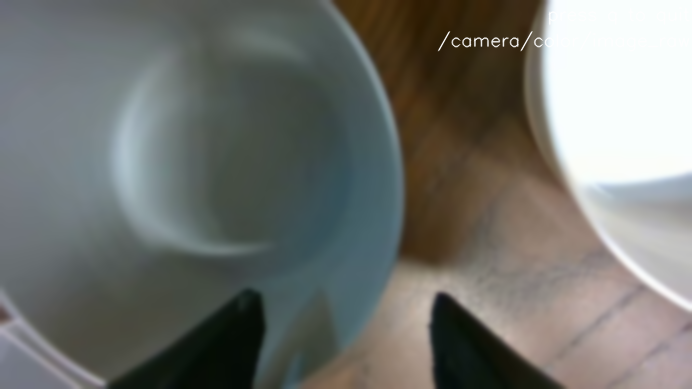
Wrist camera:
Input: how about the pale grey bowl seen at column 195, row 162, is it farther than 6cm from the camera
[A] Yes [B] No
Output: A
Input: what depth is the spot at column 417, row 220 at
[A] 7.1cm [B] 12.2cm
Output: B
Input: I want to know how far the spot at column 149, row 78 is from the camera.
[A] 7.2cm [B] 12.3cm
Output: B
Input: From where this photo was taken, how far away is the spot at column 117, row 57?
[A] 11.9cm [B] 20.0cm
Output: A
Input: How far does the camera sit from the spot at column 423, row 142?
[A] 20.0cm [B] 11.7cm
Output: B
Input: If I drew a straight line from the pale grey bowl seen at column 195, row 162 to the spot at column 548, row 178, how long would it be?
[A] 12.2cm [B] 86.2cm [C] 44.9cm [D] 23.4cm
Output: A
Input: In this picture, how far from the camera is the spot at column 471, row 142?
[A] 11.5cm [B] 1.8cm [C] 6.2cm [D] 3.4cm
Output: A
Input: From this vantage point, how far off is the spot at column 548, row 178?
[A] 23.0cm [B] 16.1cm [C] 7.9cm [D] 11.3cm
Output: D
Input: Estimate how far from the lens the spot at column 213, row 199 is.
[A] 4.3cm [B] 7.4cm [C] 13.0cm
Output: C
